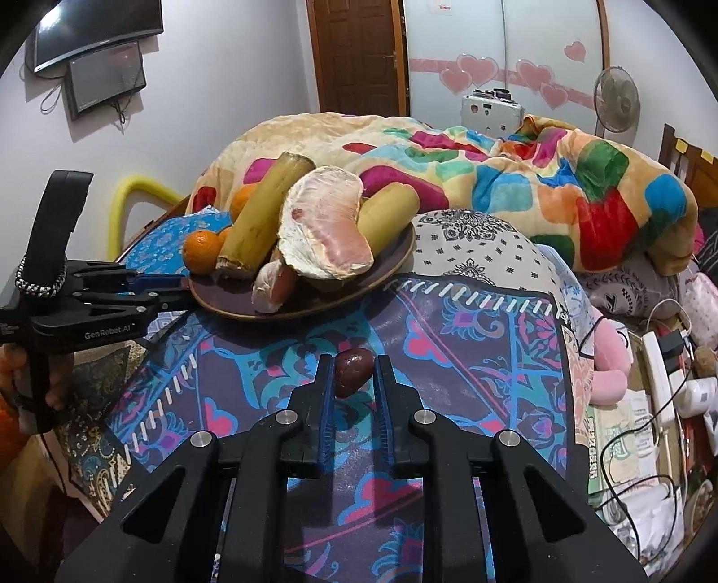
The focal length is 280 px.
> Check whether the camera can see a plate.
yes
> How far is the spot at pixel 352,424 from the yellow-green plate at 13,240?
I can't spot any yellow-green plate.
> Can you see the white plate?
no
